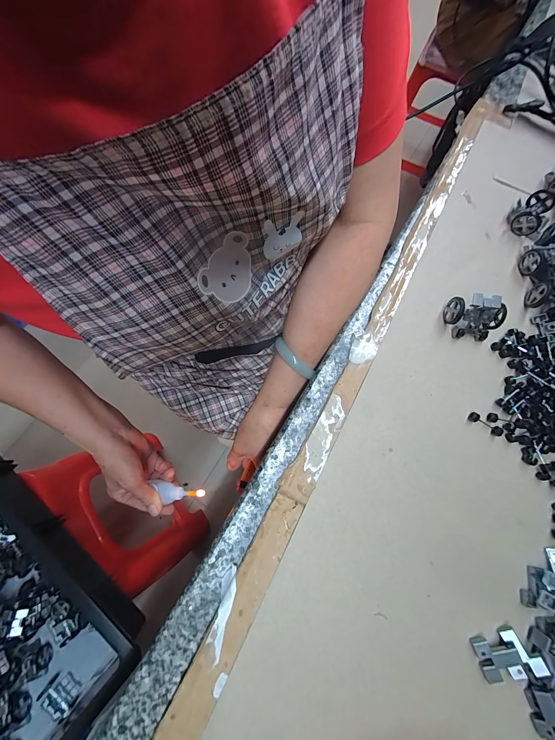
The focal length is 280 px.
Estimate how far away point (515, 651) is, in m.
0.21
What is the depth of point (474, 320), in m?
0.27
